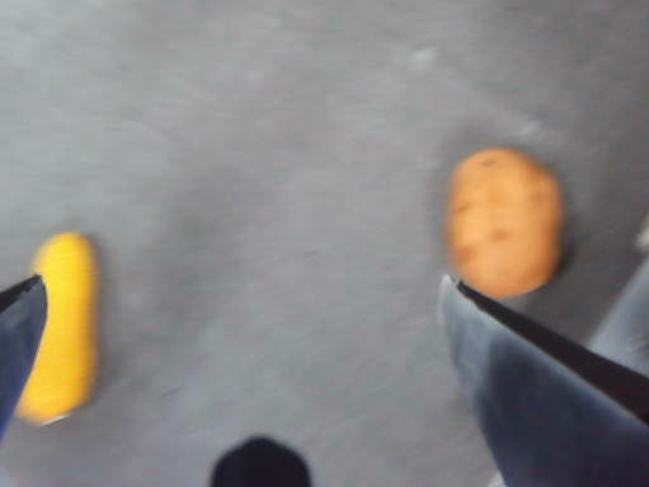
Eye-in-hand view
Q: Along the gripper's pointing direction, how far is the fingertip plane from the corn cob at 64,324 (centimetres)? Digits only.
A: 22.9
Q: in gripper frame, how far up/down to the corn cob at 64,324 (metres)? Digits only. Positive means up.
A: -0.172
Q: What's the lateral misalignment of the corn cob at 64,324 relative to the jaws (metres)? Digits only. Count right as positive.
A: -0.135
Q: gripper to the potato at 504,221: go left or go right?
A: right
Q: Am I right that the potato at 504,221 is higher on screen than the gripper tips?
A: Yes.
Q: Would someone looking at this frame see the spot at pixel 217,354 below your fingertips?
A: Yes.
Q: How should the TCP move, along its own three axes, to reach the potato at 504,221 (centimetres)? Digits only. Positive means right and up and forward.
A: 14.6, -7.0, 18.5
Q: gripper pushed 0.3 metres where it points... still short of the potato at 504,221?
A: No.
